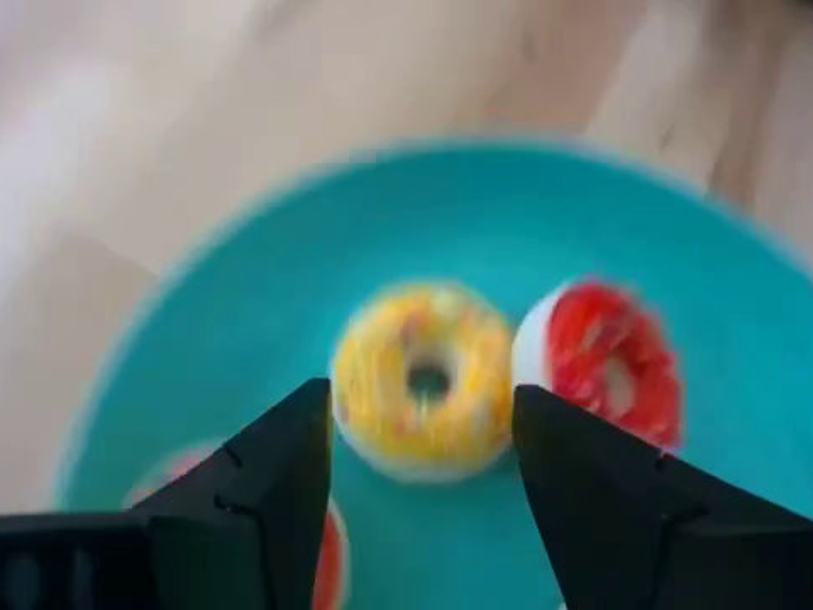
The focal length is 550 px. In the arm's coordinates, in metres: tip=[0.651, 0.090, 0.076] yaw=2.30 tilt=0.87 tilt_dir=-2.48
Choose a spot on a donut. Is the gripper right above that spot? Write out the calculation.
Donut: at (422, 353)
Spot straight below the gripper: (417, 438)
Offset right in the picture ≈ 0.002 m
Offset up in the picture ≈ 0.023 m
Picture right, in the arm's axes = (cos(yaw), sin(yaw)) = (cos(2.30), sin(2.30)) = (-0.666, 0.746)
Picture up, in the arm's axes = (-sin(yaw), cos(yaw)) = (-0.746, -0.666)
Move = offset right × picture right + offset up × picture up = 0.002 × (-0.666, 0.746) + 0.023 × (-0.746, -0.666) = (-0.018, -0.014) m
Goal = tip + move = (0.651, 0.090) + (-0.018, -0.014) = (0.633, 0.076) m
Length of the move = √((-0.018)² + (-0.014)²) = 0.023 m
Lined up (within 0.02 m)? 0.023 ≥ 0.02, so no
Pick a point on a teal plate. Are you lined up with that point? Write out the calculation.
Teal plate: at (508, 217)
Spot straight below the gripper: (417, 438)
Offset right in the picture ≈ 0.031 m
Offset up in the picture ≈ 0.070 m
Picture right, in the arm's axes = (cos(yaw), sin(yaw)) = (cos(2.30), sin(2.30)) = (-0.666, 0.746)
Picture up, in the arm's axes = (-sin(yaw), cos(yaw)) = (-0.746, -0.666)
Move = offset right × picture right + offset up × picture up = 0.031 × (-0.666, 0.746) + 0.070 × (-0.746, -0.666) = (-0.073, -0.023) m
Goal = tip + move = (0.651, 0.090) + (-0.073, -0.023) = (0.578, 0.067) m
Length of the move = √((-0.073)² + (-0.023)²) = 0.077 m
Lined up (within 0.02 m)? 0.077 ≥ 0.02, so no
